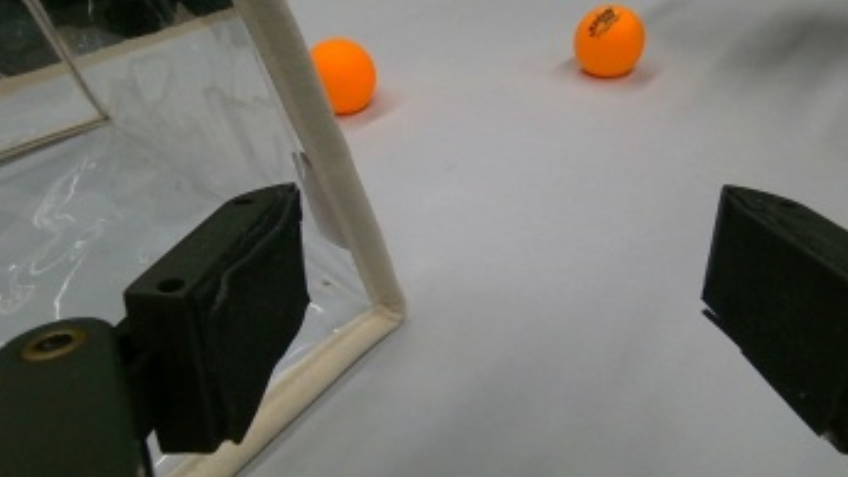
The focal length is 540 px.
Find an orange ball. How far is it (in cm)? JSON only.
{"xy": [613, 33], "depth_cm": 29.8}
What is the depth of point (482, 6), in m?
0.442
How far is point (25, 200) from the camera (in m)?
0.246
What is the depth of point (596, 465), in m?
0.139
